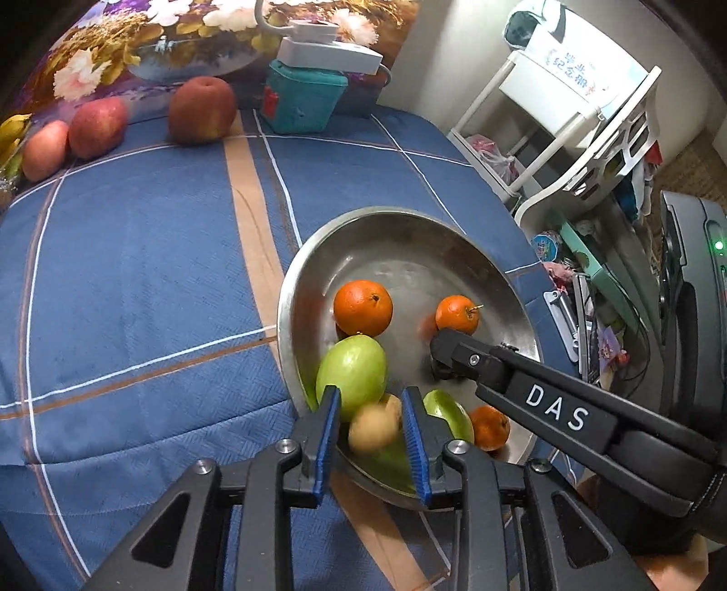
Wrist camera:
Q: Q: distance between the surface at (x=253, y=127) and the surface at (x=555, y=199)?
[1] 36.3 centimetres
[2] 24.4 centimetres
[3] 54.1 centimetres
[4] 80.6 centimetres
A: 3
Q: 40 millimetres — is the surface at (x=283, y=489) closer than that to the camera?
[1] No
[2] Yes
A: 1
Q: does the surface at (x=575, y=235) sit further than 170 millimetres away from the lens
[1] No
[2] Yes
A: 2
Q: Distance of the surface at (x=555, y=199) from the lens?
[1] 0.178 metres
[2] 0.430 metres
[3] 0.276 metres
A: 2
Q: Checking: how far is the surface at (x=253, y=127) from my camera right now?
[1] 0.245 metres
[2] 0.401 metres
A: 1
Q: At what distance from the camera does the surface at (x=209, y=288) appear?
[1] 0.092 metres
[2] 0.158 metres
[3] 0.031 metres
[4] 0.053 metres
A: 2
